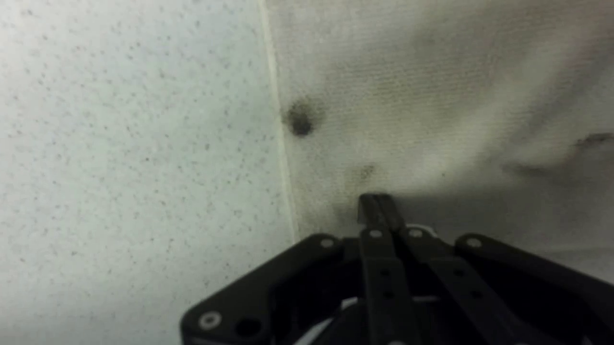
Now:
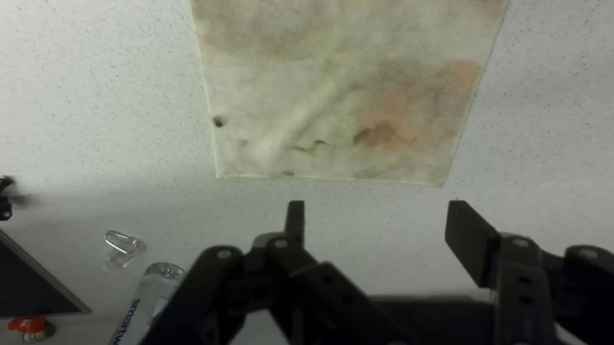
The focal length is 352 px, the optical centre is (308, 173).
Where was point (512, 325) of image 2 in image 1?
on the gripper
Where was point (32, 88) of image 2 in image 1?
out of view
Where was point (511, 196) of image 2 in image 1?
out of view
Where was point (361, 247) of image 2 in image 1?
out of view
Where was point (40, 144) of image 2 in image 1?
out of view
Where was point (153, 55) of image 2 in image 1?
out of view
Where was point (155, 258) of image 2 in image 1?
out of view
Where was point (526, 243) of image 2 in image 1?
on the gripper
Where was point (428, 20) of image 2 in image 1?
out of view
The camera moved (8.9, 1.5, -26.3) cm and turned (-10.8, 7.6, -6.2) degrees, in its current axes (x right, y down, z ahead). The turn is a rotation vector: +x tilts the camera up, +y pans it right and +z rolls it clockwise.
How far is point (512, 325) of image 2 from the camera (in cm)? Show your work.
Same point in image 1: it moves with the camera, so can't triangulate
Estimated depth ≈ 7.6 cm
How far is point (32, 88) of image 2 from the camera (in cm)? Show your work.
Same point in image 1: out of view, so can't triangulate
Estimated depth ≈ 40.7 cm
